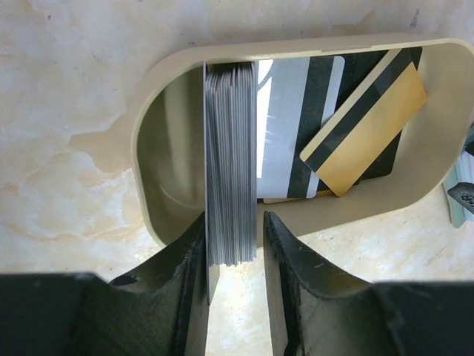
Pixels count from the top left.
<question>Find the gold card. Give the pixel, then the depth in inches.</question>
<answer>364,136, 7.7 inches</answer>
